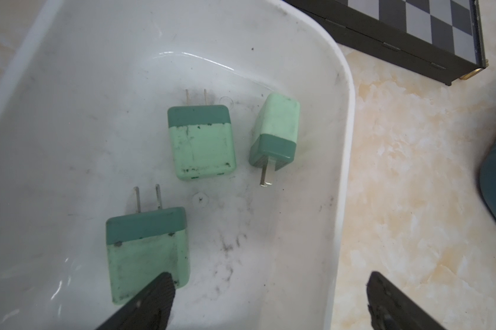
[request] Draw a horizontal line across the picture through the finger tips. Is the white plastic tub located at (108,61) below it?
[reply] No.
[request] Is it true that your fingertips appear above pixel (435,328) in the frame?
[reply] Yes.
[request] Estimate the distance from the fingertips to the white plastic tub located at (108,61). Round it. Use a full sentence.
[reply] The Euclidean distance from the gripper fingertips to the white plastic tub located at (108,61) is 16 cm.
